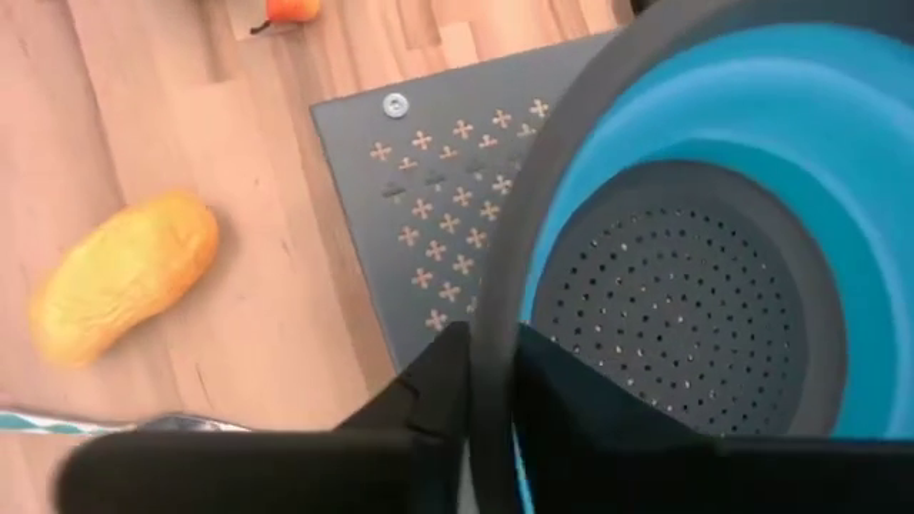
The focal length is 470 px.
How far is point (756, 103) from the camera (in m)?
0.149
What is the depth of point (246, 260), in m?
0.304
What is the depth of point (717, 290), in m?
0.172
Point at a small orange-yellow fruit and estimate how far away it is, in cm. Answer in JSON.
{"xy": [132, 269], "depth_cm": 25.2}
